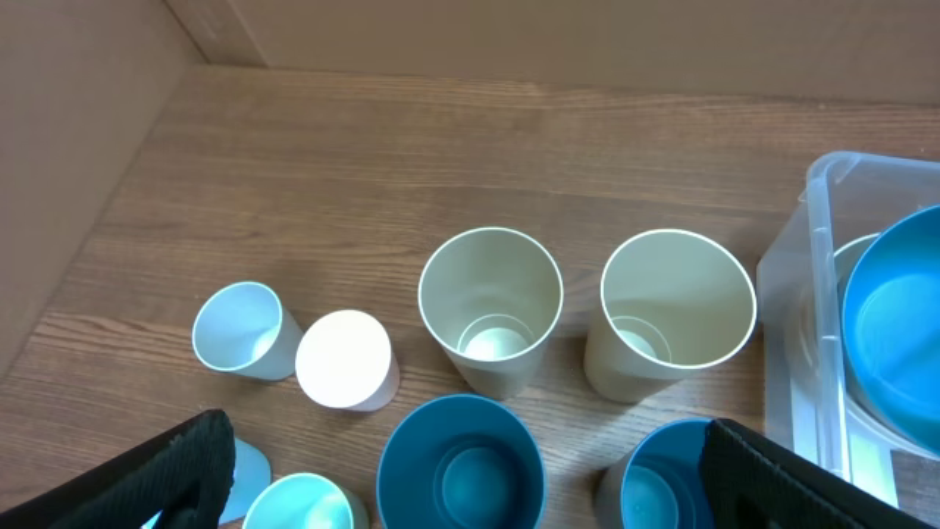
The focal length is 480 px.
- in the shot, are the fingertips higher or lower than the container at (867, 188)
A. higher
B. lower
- B
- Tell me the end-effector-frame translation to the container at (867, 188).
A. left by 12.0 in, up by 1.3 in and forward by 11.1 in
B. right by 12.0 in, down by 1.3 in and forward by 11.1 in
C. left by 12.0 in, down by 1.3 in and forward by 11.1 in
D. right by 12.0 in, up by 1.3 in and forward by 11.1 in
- B
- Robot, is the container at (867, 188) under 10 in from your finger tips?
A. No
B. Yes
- A
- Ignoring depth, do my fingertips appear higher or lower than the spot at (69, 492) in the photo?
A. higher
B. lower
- A
